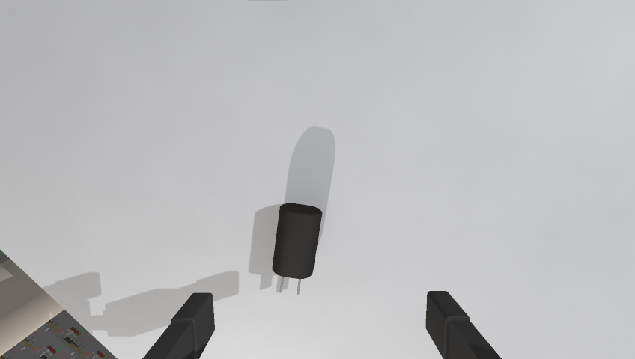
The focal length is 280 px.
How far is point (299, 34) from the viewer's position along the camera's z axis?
18.2 centimetres

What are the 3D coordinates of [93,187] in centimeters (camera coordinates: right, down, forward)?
(-16.1, 0.6, 20.1)

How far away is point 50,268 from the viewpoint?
0.699ft

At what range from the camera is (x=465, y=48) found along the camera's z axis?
0.605ft

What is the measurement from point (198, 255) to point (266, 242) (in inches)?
2.08

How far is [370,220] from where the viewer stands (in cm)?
20.7

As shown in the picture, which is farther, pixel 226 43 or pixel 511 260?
pixel 511 260

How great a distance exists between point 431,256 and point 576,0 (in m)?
0.19

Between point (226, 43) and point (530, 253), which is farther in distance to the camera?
point (530, 253)

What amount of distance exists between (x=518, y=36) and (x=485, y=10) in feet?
0.09

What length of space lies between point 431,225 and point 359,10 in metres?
0.16

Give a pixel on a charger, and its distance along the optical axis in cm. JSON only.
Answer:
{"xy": [296, 241], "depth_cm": 18.6}

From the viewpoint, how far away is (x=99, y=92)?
0.19 metres

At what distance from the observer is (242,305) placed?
8.65 inches

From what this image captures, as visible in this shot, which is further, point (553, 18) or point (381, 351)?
point (381, 351)

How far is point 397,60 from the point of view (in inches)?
7.30

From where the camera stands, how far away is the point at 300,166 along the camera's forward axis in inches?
7.83

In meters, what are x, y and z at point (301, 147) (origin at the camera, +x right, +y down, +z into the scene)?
(-0.011, -0.022, 0.196)
